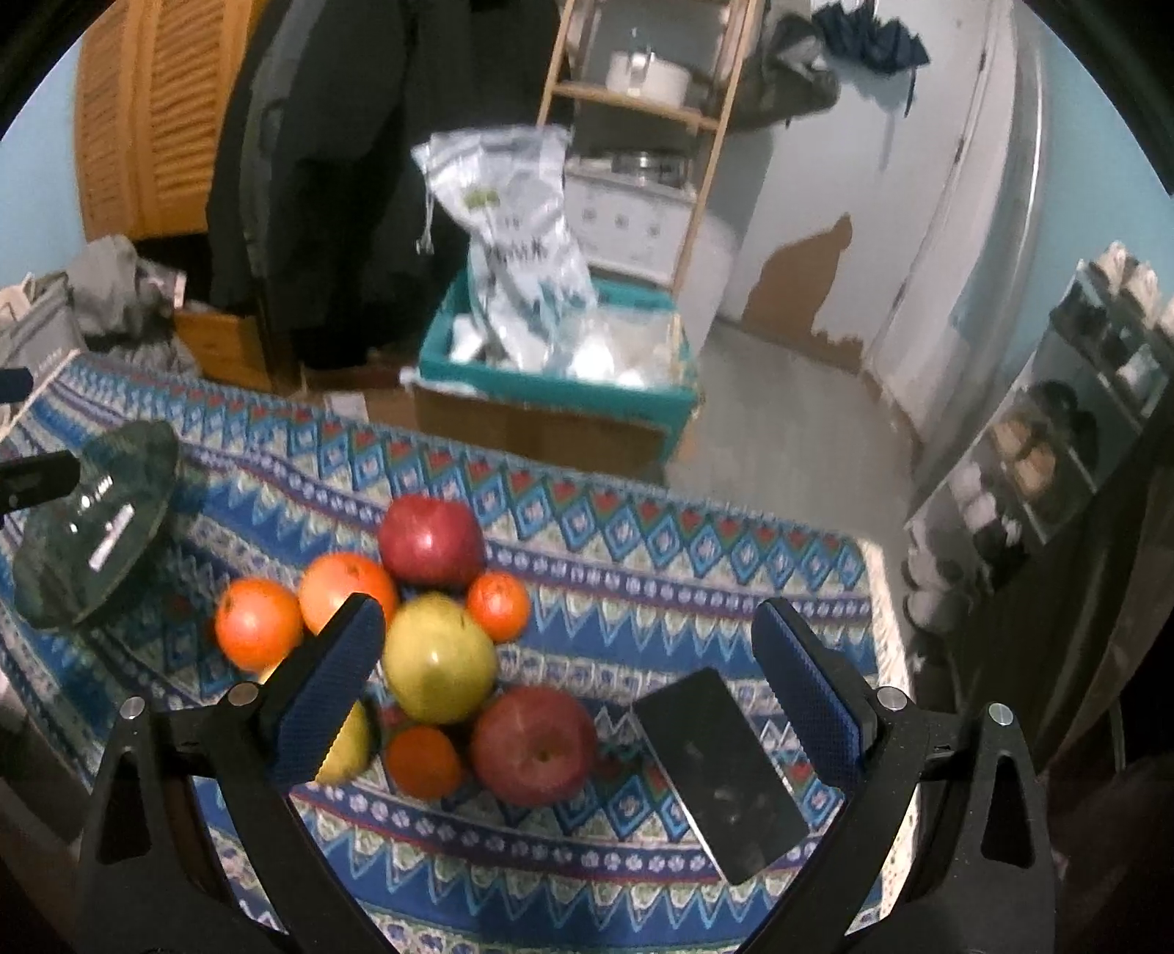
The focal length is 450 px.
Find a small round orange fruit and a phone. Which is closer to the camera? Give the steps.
Small round orange fruit: pixel (499, 601), depth ~ 27.4 cm
Phone: pixel (743, 816), depth ~ 21.9 cm
Compare the depths: 21.9 < 27.4
Answer: phone
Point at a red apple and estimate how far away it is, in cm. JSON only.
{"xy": [532, 750], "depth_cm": 20.1}
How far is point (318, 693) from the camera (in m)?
0.072
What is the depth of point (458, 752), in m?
0.232
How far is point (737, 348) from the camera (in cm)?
145.1
